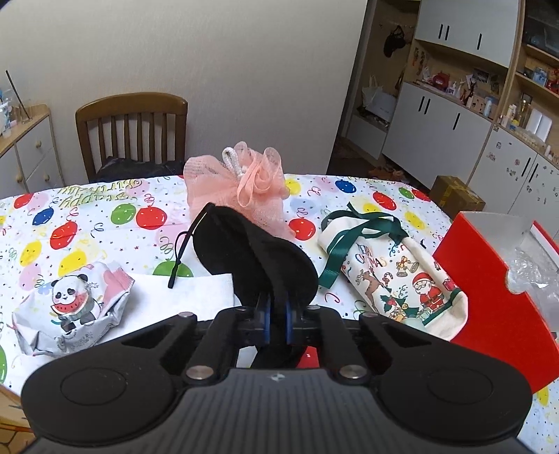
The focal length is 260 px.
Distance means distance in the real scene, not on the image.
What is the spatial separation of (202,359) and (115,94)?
103.9 centimetres

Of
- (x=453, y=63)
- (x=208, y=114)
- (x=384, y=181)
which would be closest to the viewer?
(x=384, y=181)

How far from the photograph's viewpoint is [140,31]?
0.615 metres

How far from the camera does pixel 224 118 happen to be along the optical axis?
0.977 metres

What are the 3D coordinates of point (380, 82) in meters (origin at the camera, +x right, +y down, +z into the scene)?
(1.160, -1.680, 2.408)

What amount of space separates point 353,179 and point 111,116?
0.878m

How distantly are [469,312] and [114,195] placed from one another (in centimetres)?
47.7

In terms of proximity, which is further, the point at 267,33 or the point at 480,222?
the point at 267,33

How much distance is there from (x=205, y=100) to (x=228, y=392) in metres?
1.044

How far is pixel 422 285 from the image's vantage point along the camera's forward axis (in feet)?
0.841

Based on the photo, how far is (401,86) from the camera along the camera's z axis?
77.77 inches

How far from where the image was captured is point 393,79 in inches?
88.71

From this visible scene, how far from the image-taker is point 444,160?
1757 mm

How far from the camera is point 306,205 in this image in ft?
1.238

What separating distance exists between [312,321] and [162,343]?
2.32 inches

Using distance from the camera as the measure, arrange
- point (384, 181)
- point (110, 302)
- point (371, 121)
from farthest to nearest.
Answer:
point (371, 121), point (384, 181), point (110, 302)

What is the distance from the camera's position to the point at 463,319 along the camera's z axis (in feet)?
0.645

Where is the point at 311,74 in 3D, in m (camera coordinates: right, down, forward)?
(0.147, -0.678, 0.967)

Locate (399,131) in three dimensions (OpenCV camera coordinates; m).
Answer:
(1.157, -0.960, 2.150)

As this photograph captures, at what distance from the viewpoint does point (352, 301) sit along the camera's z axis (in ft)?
0.851

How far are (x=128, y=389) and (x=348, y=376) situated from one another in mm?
53

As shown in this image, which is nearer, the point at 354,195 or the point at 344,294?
the point at 344,294

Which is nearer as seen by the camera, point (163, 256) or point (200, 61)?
point (163, 256)
